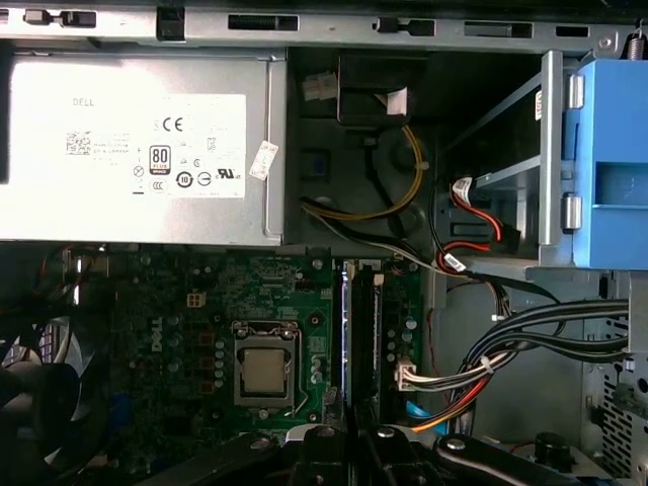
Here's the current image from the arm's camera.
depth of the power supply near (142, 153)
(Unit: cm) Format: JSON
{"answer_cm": 16.4}

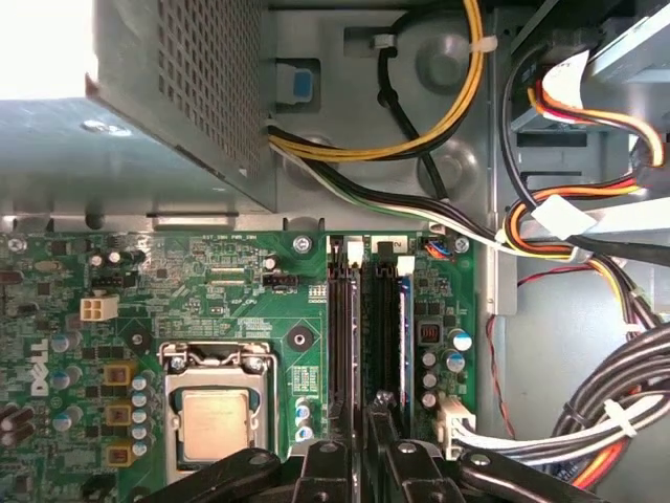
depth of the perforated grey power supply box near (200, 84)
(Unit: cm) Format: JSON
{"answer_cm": 8.8}

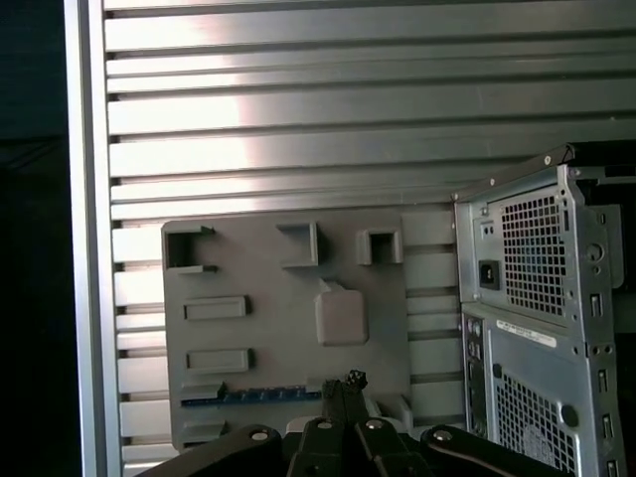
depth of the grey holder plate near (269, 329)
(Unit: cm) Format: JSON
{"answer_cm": 35.5}

